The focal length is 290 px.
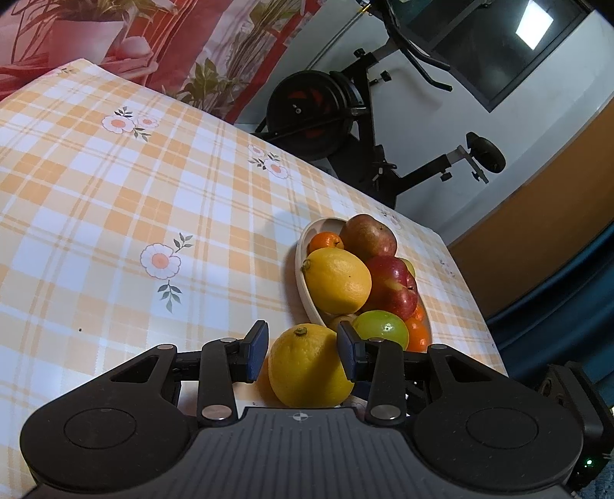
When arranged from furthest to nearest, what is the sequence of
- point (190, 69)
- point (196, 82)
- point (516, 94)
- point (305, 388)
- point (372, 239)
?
point (516, 94) → point (196, 82) → point (190, 69) → point (372, 239) → point (305, 388)

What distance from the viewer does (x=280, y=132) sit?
4.508 feet

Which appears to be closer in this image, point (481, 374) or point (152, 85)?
point (481, 374)

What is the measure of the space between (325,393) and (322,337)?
31mm

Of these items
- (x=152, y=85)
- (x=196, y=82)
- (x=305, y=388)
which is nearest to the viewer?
(x=305, y=388)

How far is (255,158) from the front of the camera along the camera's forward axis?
35.8 centimetres

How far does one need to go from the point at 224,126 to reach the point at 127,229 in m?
0.25

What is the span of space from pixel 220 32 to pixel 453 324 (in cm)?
79.6

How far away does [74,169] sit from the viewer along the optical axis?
0.570 ft

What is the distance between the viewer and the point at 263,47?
67.9 cm

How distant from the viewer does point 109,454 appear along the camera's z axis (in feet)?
0.13

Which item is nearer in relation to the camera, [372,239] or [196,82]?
[372,239]

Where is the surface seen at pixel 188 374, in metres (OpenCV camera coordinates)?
(-0.040, 0.041, 0.093)

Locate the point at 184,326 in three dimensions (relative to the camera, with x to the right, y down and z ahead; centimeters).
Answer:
(-7.6, 4.3, 17.4)

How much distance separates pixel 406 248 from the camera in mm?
485

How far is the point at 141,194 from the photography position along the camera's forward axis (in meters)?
0.21

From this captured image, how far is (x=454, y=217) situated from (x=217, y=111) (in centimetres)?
125.2

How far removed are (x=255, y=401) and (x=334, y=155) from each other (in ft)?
4.39

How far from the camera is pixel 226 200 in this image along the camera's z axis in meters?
0.27

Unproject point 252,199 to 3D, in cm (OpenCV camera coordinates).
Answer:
(-5.1, -6.4, 29.8)

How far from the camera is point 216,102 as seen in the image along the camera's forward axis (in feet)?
2.43

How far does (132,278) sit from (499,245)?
3.332 ft

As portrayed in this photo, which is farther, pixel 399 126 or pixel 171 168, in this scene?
pixel 399 126
